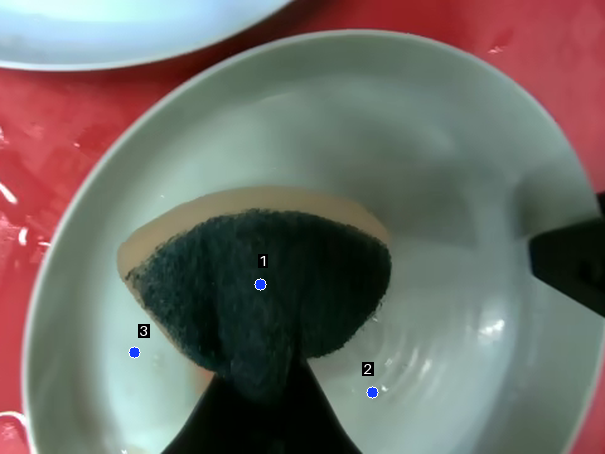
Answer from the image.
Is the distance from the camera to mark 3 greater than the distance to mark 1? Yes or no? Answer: Yes.
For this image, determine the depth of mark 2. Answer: About 144 millimetres.
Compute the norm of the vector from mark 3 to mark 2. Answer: Around 81 millimetres, point to point.
